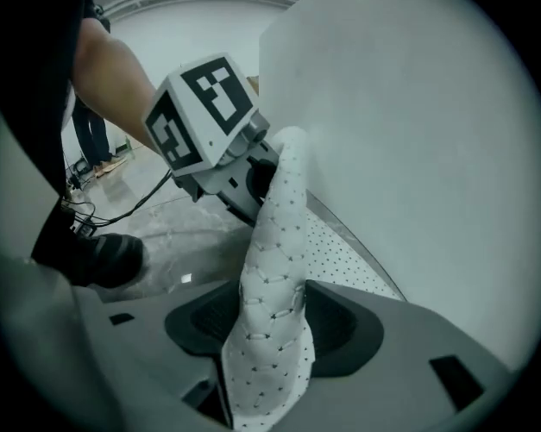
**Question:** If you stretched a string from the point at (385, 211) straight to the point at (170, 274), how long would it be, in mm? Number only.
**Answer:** 390

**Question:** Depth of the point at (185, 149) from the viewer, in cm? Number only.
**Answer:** 9.5

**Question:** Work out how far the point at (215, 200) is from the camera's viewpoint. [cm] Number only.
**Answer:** 33.9

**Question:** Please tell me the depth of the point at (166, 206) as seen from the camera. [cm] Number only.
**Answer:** 31.6

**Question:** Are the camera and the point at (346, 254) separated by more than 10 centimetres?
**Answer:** yes

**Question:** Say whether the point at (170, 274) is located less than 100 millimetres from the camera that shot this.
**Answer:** no

